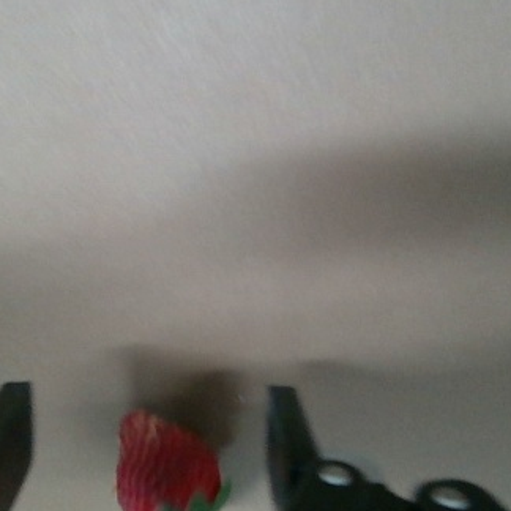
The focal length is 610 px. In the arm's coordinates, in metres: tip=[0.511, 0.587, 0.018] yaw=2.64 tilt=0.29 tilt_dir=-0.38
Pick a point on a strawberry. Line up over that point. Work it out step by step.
Strawberry: at (169, 492)
Spot straight below the gripper: (177, 378)
Offset right in the image ≈ 0.006 m
Offset up in the image ≈ -0.021 m
Image right, in the arm's axes = (cos(yaw), sin(yaw)) = (cos(2.64), sin(2.64)) = (-0.877, 0.481)
Image up, in the arm's axes = (-sin(yaw), cos(yaw)) = (-0.481, -0.877)
Move = offset right × image right + offset up × image up = 0.006 × (-0.877, 0.481) + (-0.021) × (-0.481, -0.877) = (0.005, 0.021) m
New position = tip + move = (0.511, 0.587) + (0.005, 0.021) = (0.516, 0.608) m
Length of the move = √(0.005² + 0.021²) = 0.022 m
Lined up before the move (within 0.02 m)? 0.022 ≥ 0.02, so no
